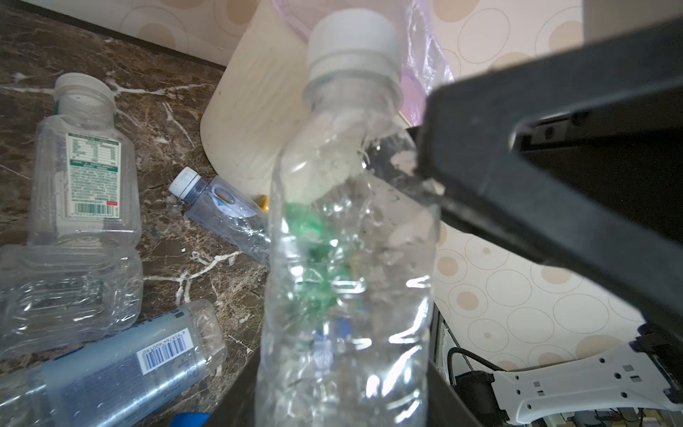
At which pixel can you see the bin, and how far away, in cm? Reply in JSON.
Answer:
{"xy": [251, 110], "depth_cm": 28.2}

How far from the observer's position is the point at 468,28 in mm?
569

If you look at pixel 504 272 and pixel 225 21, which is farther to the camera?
pixel 504 272

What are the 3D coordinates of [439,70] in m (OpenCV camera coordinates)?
(0.093, -0.122, 0.219)

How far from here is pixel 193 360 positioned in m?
0.182

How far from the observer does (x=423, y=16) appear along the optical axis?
19.3 cm

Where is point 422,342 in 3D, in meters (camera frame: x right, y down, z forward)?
(0.020, 0.029, 0.057)

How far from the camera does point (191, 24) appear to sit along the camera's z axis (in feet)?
1.341

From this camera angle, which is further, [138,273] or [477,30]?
[477,30]

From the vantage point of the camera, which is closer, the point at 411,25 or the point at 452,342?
the point at 411,25

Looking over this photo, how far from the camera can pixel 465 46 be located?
0.579 meters

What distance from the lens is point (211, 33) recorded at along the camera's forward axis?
0.440m

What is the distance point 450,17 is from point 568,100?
28.55 inches

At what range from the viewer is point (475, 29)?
564 millimetres

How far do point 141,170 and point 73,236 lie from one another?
131mm

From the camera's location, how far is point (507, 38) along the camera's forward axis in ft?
1.782

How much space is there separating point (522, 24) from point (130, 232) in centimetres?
77.7

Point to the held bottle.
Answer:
(347,240)

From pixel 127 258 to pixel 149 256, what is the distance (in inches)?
2.76
